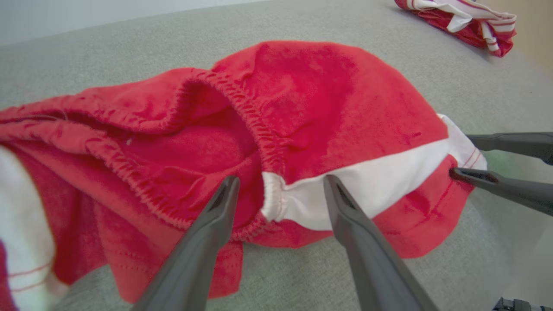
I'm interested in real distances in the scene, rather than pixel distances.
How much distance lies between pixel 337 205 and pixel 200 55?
208mm

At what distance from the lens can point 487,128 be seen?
8.30 inches

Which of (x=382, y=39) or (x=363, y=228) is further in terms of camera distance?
(x=382, y=39)

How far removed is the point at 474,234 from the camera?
148mm

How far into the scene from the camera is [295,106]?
118 millimetres

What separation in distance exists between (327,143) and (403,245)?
8.7 centimetres

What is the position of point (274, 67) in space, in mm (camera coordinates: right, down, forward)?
(-2, -56, 121)

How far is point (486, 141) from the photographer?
182mm

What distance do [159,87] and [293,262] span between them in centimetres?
13.1

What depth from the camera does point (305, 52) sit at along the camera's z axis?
120 mm

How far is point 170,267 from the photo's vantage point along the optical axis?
2.38 inches

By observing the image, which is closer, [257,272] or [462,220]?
[257,272]

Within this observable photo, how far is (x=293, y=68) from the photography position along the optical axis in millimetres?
121

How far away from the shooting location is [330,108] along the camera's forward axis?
4.68 inches

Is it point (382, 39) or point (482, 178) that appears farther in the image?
point (382, 39)

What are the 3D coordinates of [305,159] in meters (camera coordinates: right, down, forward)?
(0.016, -0.003, 0.117)

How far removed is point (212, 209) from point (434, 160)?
12.0 cm
